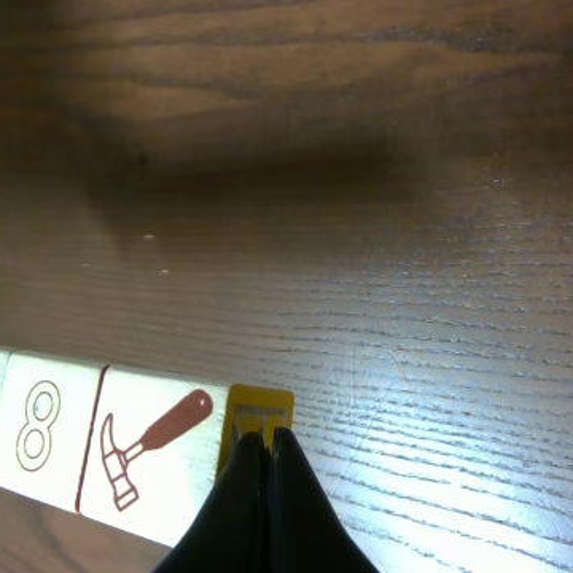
Give the horizontal offset in the image from the fingertips to the hammer. left 0.012 m
how far till the fingertips are even with the hammer 0.012 m
I'd like to know the vertical offset, gripper frame, from my fingers' line to the hammer. up 0.005 m
